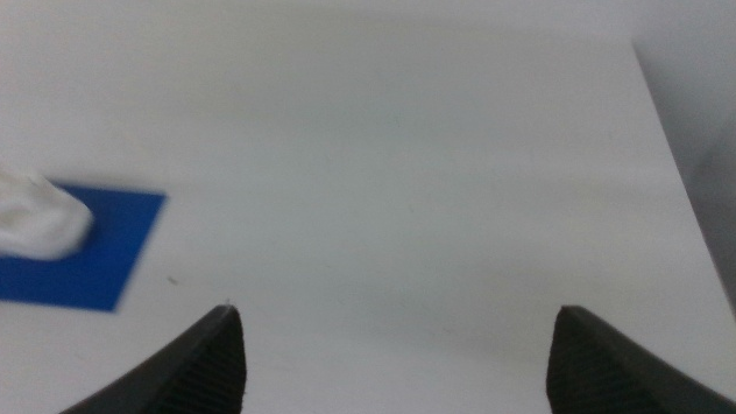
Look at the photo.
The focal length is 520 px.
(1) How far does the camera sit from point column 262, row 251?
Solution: Point column 262, row 251 appears at a camera distance of 372mm.
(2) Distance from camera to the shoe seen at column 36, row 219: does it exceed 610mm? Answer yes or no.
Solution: no
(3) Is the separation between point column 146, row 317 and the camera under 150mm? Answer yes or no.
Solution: no
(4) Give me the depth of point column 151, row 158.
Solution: In this image, the depth of point column 151, row 158 is roughly 434mm.
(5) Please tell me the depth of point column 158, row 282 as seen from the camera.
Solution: From where the picture was taken, point column 158, row 282 is about 350mm away.
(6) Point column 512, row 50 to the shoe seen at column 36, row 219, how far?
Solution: In the real scene, point column 512, row 50 and the shoe seen at column 36, row 219 are separated by 477mm, point to point.
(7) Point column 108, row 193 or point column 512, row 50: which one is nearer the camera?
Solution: Checking point column 108, row 193 against point column 512, row 50, the one with less depth is point column 108, row 193.
